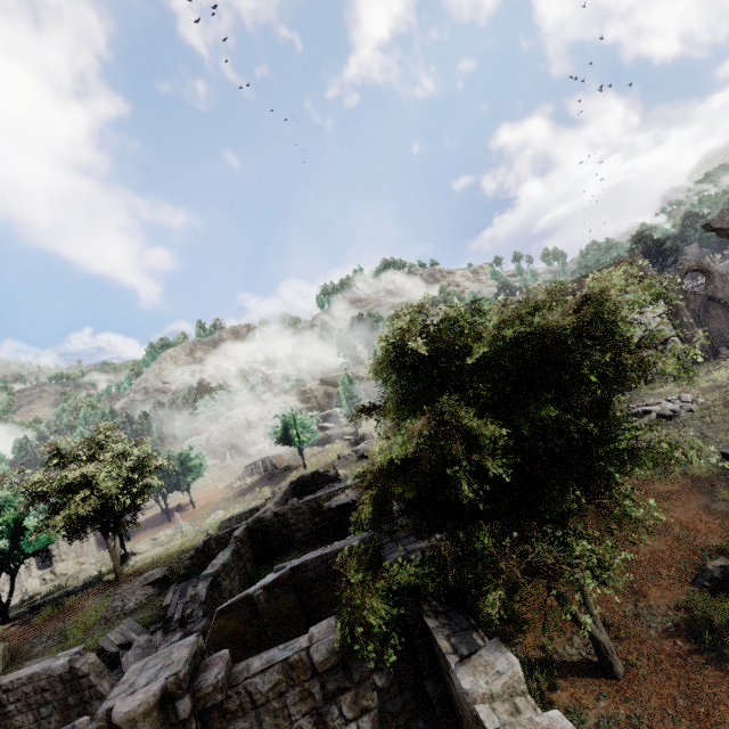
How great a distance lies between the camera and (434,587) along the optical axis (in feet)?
22.1

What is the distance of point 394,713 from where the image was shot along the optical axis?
6.45m

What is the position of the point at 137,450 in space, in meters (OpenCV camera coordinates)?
(-17.78, 6.73, 28.52)

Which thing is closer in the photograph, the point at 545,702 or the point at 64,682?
the point at 545,702

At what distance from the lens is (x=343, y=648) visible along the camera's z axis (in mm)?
6430

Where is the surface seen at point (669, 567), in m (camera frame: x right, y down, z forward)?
(9.38, 6.26, 11.22)

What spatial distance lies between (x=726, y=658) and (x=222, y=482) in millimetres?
69231

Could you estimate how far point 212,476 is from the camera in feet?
252

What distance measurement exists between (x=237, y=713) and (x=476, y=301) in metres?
15.1

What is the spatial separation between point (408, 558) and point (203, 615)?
13010 mm

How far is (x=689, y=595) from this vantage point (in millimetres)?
9805

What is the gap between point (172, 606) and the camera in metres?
19.3

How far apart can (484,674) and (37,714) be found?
16824mm

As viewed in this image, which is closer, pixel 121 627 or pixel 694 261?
pixel 121 627

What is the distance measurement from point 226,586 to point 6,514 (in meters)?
24.3

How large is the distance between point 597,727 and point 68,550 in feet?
179

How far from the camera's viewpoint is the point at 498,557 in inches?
230

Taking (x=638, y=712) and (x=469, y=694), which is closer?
(x=469, y=694)

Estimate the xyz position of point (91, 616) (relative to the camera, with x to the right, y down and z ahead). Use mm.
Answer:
(-16126, 14914, 21547)

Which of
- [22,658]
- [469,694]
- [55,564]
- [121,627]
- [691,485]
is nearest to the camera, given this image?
[469,694]

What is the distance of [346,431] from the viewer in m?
65.9

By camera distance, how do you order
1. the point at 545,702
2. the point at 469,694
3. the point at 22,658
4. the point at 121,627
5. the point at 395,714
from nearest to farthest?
1. the point at 469,694
2. the point at 395,714
3. the point at 545,702
4. the point at 121,627
5. the point at 22,658

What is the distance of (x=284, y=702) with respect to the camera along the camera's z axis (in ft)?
20.4
